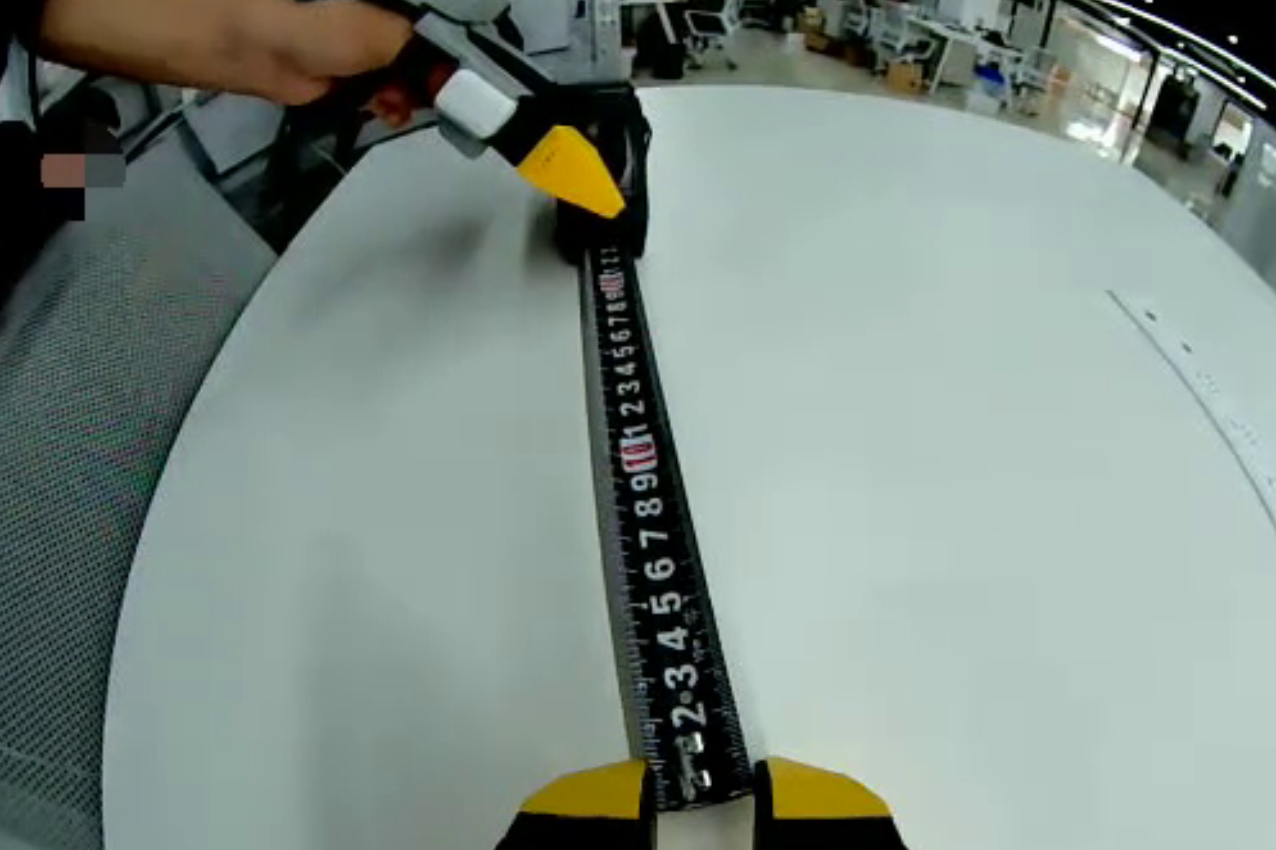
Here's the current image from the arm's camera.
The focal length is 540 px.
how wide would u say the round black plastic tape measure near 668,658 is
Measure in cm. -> 2.6 centimetres
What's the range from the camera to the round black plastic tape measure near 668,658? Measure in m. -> 0.127 metres
